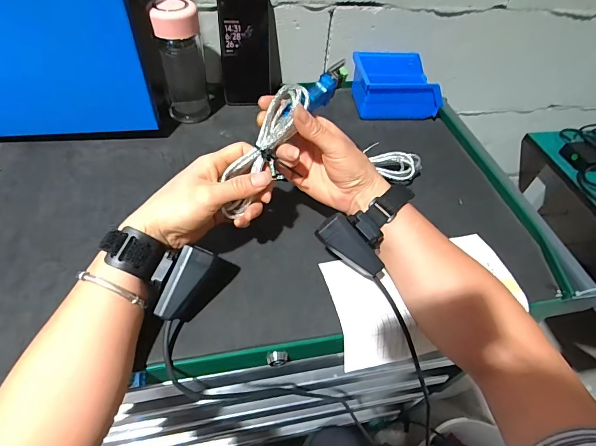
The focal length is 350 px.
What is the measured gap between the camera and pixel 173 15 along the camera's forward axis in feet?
1.477

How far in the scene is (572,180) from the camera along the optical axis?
74.3cm

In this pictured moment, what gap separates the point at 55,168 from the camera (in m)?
0.468

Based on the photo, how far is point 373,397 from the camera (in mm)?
642

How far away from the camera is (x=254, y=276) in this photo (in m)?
0.384

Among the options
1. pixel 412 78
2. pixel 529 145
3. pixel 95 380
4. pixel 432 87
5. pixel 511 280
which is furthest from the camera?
pixel 529 145

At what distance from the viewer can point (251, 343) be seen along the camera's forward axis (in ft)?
1.108

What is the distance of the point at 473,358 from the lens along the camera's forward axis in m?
0.315

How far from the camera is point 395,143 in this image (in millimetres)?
558

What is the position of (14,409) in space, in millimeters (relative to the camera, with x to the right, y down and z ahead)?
(-199, 131, 248)

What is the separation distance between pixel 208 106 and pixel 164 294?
1.208 feet

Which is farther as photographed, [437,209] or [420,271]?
[437,209]

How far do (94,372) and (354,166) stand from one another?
0.282 m

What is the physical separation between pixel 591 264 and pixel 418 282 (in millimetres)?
920

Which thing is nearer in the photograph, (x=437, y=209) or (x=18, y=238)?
(x=18, y=238)

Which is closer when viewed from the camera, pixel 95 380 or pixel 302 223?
pixel 95 380

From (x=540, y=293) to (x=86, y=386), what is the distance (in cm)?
45.9

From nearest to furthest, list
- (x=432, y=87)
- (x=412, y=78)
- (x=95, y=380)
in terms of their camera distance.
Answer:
(x=95, y=380) → (x=432, y=87) → (x=412, y=78)

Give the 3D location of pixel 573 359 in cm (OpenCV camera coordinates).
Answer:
(97.8, 48.4, 125.5)

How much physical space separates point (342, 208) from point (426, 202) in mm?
179

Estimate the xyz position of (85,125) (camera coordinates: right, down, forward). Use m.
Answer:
(-0.379, -0.173, 0.630)

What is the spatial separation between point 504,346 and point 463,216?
0.684 feet

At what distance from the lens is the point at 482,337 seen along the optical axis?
309mm
